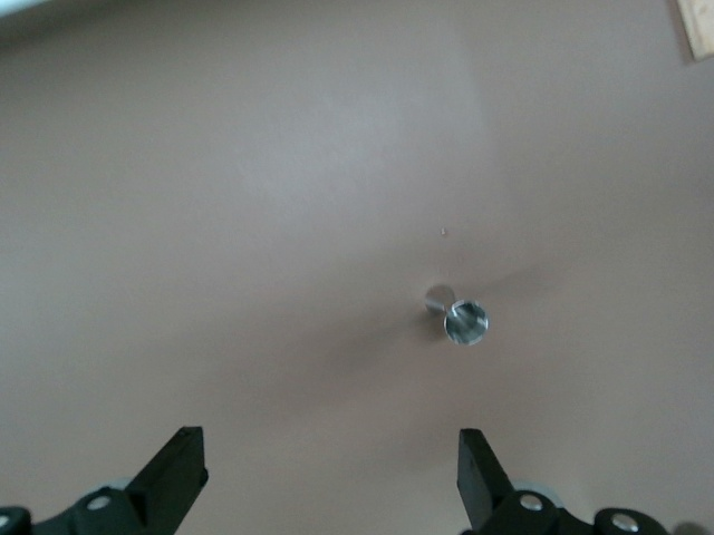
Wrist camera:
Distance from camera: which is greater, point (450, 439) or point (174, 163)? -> Of point (450, 439) and point (174, 163), the more distant from the viewpoint is point (450, 439).
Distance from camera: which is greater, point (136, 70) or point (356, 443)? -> Of point (136, 70) and point (356, 443), the more distant from the viewpoint is point (356, 443).
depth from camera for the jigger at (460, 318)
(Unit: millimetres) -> The jigger at (460, 318) appears at a camera distance of 473 mm.
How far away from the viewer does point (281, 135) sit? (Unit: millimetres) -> Seen from the camera, point (281, 135) lies at a depth of 527 mm.
